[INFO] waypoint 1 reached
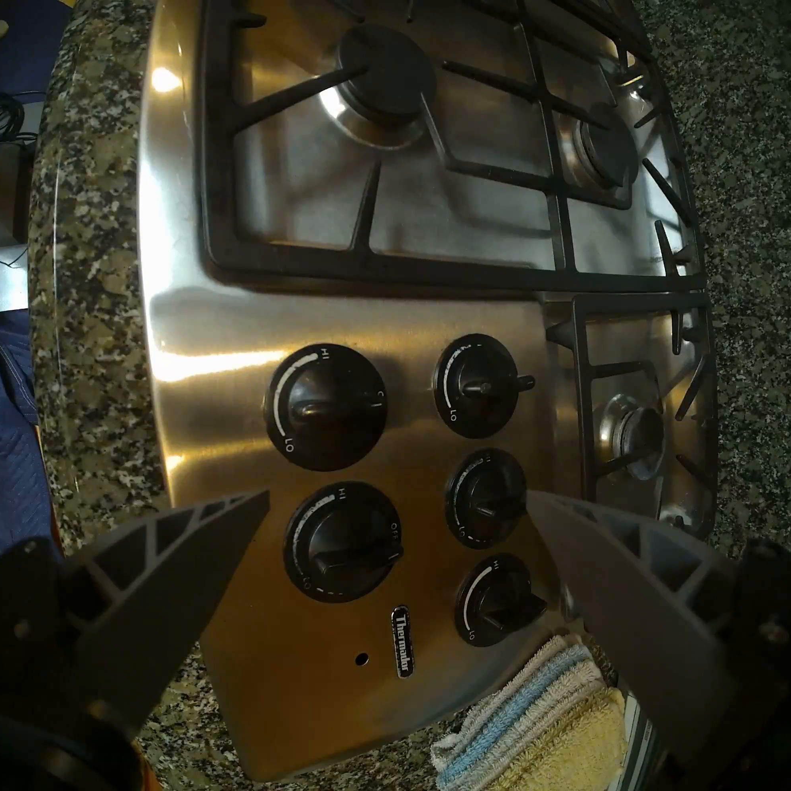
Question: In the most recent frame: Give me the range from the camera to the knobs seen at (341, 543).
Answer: Roughly 20.2 cm from the viewpoint.

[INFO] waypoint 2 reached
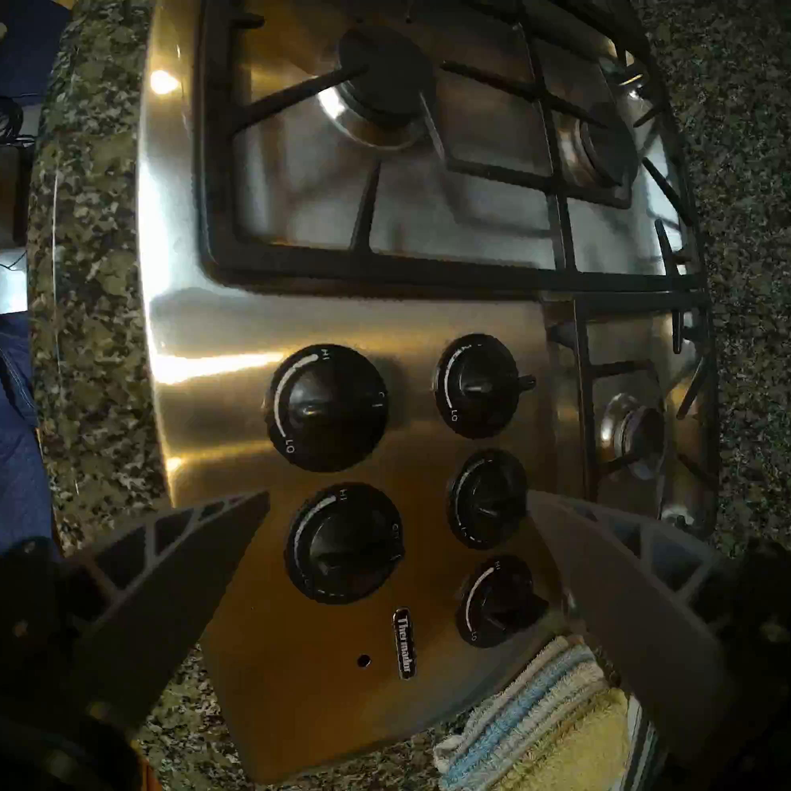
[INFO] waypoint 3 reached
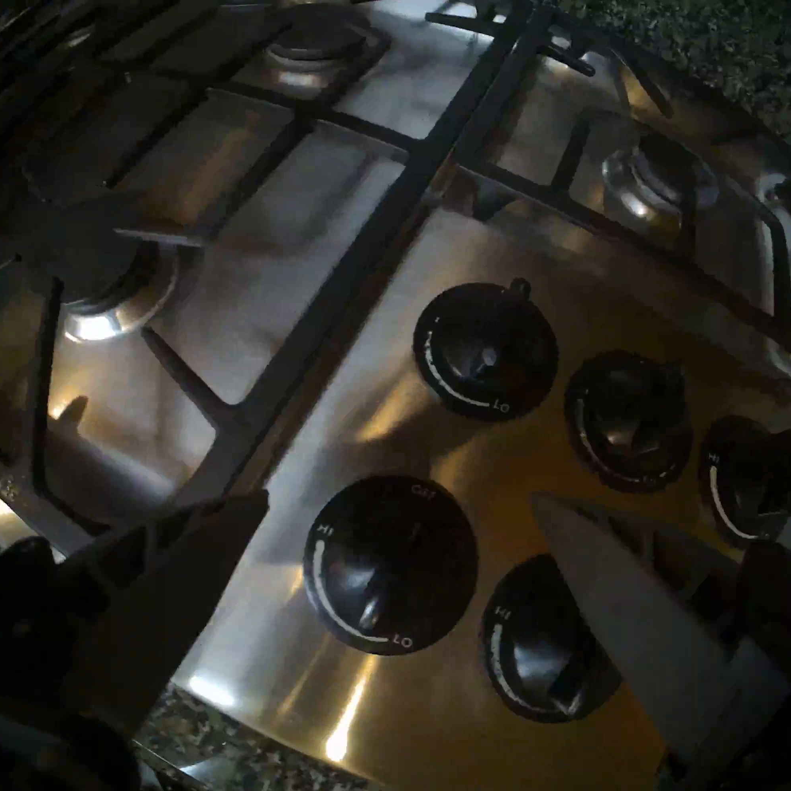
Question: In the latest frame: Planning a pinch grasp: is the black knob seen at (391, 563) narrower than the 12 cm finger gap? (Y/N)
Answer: Y

